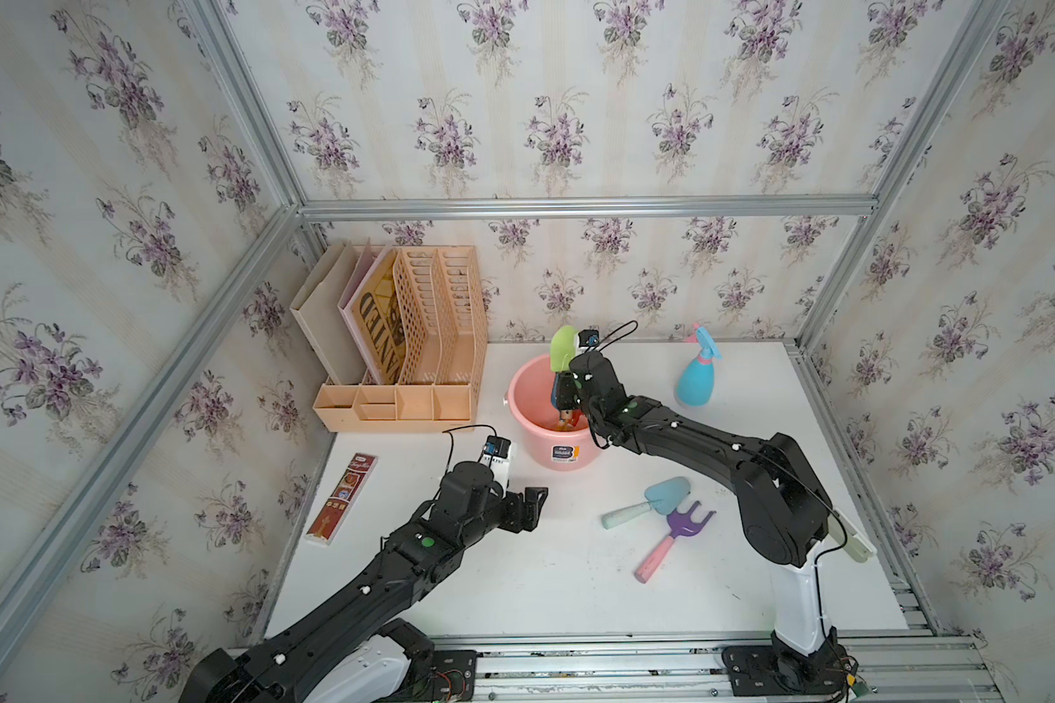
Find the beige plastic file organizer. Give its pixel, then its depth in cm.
(439, 322), 107.9 cm
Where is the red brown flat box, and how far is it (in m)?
(353, 478), 0.958 m
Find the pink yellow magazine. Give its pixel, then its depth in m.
(371, 305), 0.940 m
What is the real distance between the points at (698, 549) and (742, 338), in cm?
63.4
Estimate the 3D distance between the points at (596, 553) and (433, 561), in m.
0.396
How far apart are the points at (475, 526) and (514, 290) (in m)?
0.669
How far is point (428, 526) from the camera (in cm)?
62.9
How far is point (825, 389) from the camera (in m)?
1.203
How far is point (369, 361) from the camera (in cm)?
96.4
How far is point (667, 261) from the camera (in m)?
1.105
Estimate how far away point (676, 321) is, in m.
1.230
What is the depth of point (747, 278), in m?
1.148
